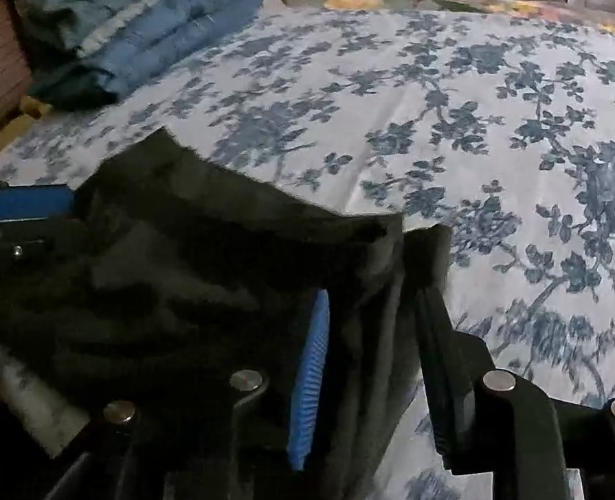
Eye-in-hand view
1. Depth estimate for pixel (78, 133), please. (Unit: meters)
The depth is 0.375m.
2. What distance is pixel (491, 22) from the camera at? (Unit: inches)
Close to 14.1in.
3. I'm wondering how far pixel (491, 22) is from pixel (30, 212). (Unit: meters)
0.425m or so.
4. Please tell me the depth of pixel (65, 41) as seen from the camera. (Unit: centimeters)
Pixel (65, 41) sits about 32.7cm away.
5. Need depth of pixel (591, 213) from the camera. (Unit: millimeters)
I'd estimate 184mm.
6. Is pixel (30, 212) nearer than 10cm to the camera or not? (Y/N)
N.
